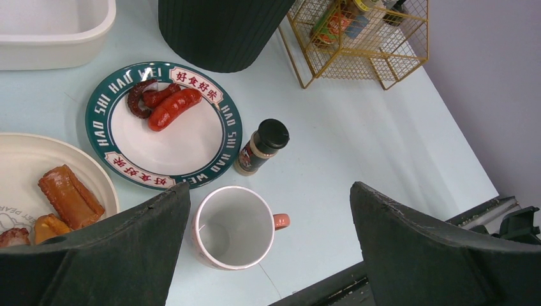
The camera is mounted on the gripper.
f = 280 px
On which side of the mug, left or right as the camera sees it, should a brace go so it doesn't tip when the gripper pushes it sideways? left
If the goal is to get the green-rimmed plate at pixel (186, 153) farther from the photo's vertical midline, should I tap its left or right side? right
